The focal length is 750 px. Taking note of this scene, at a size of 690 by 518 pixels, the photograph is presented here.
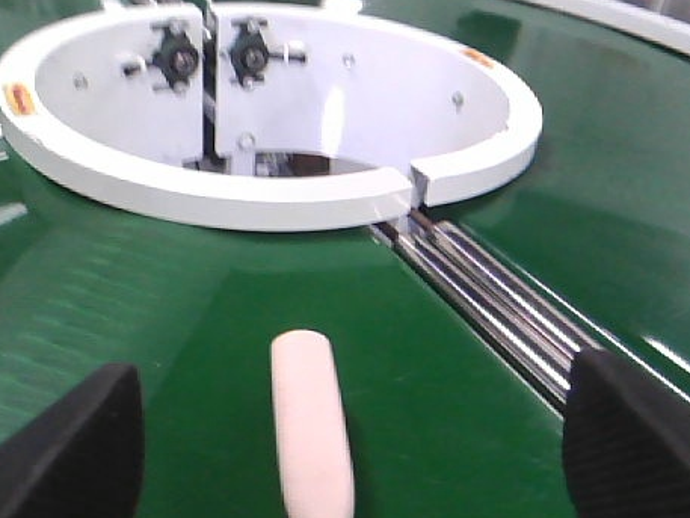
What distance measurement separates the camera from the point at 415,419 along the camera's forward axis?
20.21 inches

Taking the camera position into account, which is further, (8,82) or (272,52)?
(272,52)

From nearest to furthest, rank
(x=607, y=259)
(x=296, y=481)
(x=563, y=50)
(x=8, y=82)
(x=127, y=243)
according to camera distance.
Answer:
(x=296, y=481) < (x=127, y=243) < (x=607, y=259) < (x=8, y=82) < (x=563, y=50)

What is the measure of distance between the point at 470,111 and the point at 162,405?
0.708m

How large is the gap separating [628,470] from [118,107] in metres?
1.016

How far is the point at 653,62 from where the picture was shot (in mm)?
1268

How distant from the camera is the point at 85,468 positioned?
101 millimetres

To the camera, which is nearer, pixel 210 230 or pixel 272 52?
pixel 210 230

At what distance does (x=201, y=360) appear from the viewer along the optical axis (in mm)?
535

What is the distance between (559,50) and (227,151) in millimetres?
600

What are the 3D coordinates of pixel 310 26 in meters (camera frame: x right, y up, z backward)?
(-0.054, 0.363, -1.143)

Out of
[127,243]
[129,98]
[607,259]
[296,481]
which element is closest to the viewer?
[296,481]

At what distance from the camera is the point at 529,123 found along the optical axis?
875 millimetres

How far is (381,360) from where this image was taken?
0.559 metres

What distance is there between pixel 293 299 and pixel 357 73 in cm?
66.5

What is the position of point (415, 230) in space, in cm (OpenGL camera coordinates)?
(6.9, 2.8, -72.2)

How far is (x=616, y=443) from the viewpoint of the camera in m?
0.109

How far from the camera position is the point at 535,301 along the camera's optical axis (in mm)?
647

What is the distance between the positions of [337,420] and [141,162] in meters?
0.357

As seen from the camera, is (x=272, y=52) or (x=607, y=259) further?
(x=272, y=52)

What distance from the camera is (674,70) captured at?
4.097 feet

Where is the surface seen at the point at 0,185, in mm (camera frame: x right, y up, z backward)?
(-320, 69, -694)

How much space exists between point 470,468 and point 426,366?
9.5 cm
